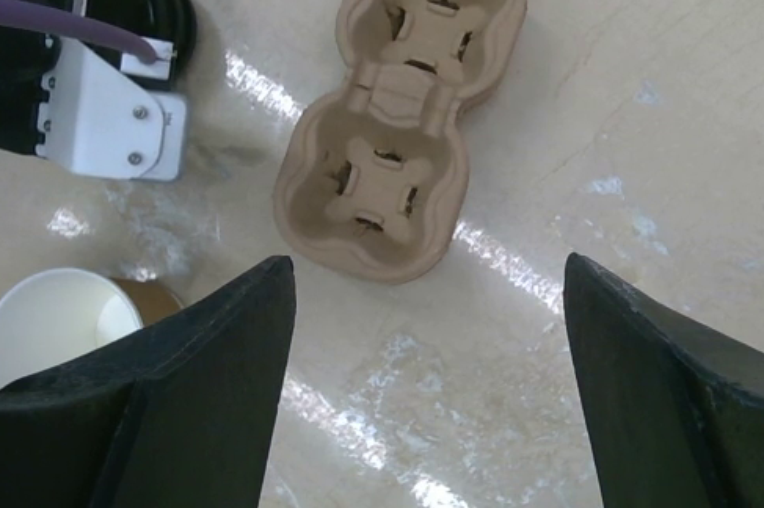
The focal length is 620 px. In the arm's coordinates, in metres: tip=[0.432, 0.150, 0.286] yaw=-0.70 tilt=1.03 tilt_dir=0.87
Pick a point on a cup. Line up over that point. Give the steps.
Cup: pixel (61, 314)
Going straight down, the gripper lands at: (434, 282)
Gap right in the image ≈ -0.234 m
Gap up in the image ≈ -0.020 m
Image right, in the arm's axes = (cos(yaw), sin(yaw)) = (cos(-0.70), sin(-0.70)) = (0.765, -0.644)
Image up, in the arm's axes = (-sin(yaw), cos(yaw)) = (0.644, 0.765)
Move = gap right × image right + gap up × image up = -0.234 × (0.765, -0.644) + (-0.020) × (0.644, 0.765) = (-0.192, 0.135) m
Target = tip + move = (0.432, 0.150) + (-0.192, 0.135) = (0.240, 0.285) m
Distance to move = √((-0.192)² + 0.135²) = 0.235 m
Lined up before moving (within 0.02 m)? 0.235 ≥ 0.02, so no
